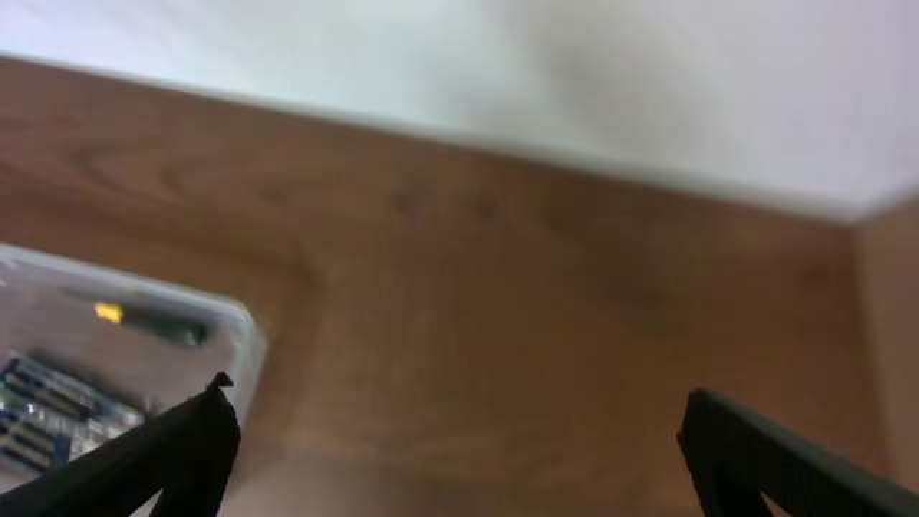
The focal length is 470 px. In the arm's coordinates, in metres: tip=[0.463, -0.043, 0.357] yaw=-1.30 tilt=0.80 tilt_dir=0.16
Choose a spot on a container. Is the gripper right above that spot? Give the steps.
Container: at (237, 338)
Spot straight below the gripper: (412, 431)
Offset right in the image ≈ -0.171 m
Offset up in the image ≈ 0.081 m
Image right, in the arm's axes = (cos(yaw), sin(yaw)) = (cos(-1.30), sin(-1.30)) = (0.267, -0.964)
Image up, in the arm's axes = (-sin(yaw), cos(yaw)) = (0.964, 0.267)
Move = offset right * image right + offset up * image up = -0.171 * (0.267, -0.964) + 0.081 * (0.964, 0.267) = (0.032, 0.186) m
New position = tip + move = (0.463, -0.043) + (0.032, 0.186) = (0.495, 0.143) m
Length of the move = sqrt(0.032^2 + 0.186^2) = 0.189 m
Lined up (within 0.02 m)? 0.189 >= 0.02, so no
